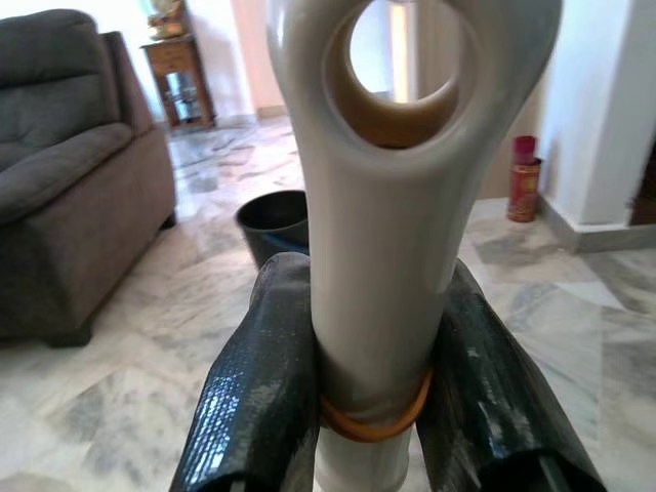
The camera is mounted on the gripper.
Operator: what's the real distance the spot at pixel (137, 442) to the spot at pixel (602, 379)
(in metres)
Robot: ~1.092 m
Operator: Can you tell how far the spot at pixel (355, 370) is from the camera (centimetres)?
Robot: ~6.3 cm
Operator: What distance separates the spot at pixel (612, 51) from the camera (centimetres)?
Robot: ~106.8 cm
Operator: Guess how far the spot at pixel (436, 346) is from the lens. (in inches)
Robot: ~2.6 in
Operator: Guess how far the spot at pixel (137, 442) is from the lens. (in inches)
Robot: ~38.7 in
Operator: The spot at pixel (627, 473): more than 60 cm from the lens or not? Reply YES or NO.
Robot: YES
